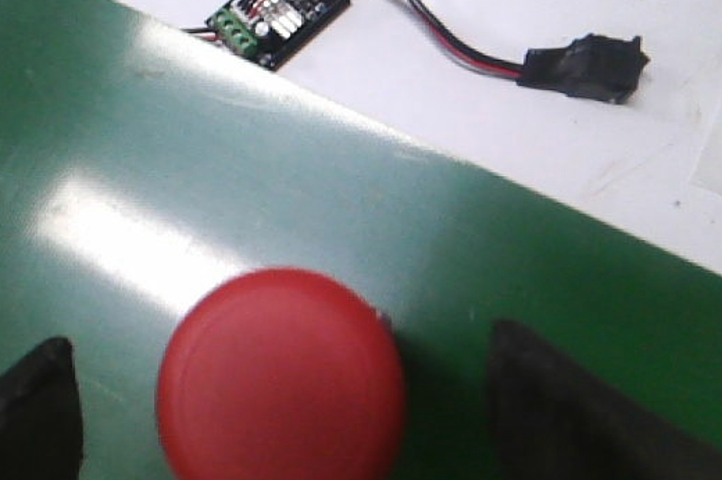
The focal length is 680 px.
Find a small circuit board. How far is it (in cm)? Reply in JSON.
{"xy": [279, 7], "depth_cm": 26.9}
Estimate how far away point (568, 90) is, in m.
0.253
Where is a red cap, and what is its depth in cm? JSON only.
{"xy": [282, 400], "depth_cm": 10.4}
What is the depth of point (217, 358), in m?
0.107
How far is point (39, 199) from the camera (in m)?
0.194
